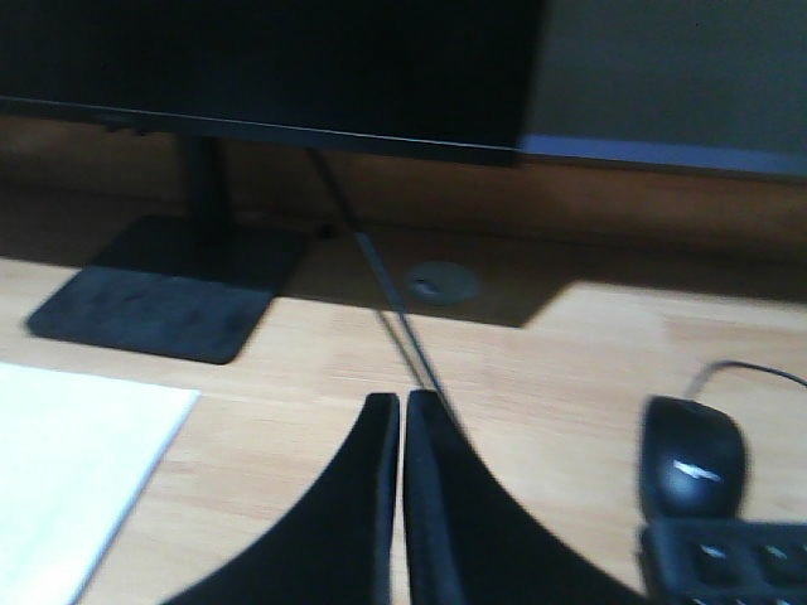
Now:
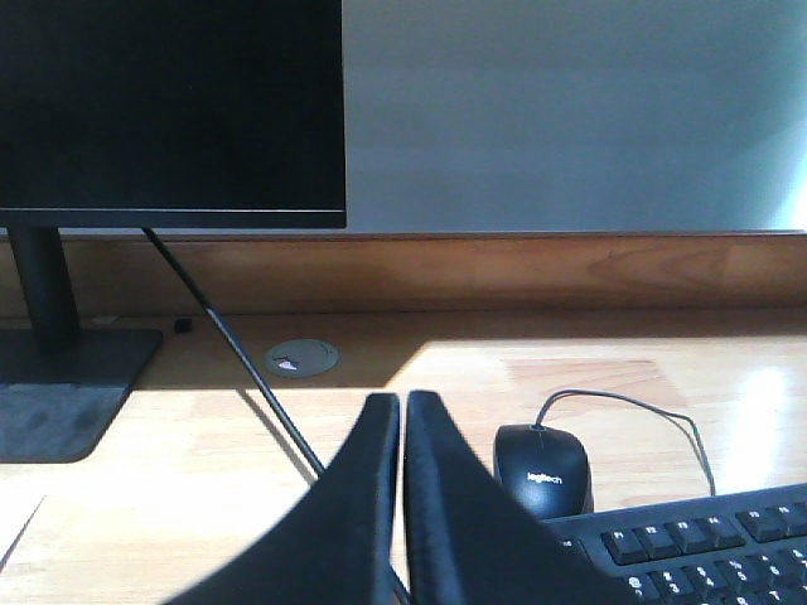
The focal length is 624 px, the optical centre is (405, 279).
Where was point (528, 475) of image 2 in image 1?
[680, 466]
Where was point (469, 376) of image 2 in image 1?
[619, 328]
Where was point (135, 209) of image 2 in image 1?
[295, 128]
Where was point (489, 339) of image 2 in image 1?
[646, 287]
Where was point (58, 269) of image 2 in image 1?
[215, 168]
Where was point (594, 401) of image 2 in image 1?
[761, 377]
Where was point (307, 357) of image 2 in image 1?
[447, 282]
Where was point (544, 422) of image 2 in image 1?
[699, 396]
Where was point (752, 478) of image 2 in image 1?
out of view
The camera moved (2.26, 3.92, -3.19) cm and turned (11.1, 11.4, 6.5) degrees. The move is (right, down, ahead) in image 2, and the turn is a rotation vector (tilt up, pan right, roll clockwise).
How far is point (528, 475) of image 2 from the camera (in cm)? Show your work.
Match in image 1: (680, 466)
Lens distortion: small
Corrected for the turn = (680, 466) rotated by (-11.1, -11.4, -6.5) degrees = (582, 562)
Disparity in y = 562 - 475 = 87 px
Pixels from centre = 562 - 279 = 283 px
Depth = (focal length · move down - pixels from centre · move ahead) / disparity = (624 · 3.92 - 283 · (-3.19)) / 87 = (2446.08 - (-902.77)) / 87 = 3348.85 / 87 = 38.5 cm
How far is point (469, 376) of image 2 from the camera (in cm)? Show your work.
Match in image 1: (619, 328)
Lens distortion: small
Corrected for the turn = (619, 328) rotated by (-11.1, -11.4, -6.5) degrees = (503, 430)
Disparity in y = 430 - 376 = 54 px
Pixels from centre = 430 - 279 = 151 px
Depth = (focal length · move down - pixels from centre · move ahead) / disparity = (624 · 3.92 - 151 · (-3.19)) / 54 = (2446.08 - (-481.69)) / 54 = 2927.77 / 54 = 54.2 cm
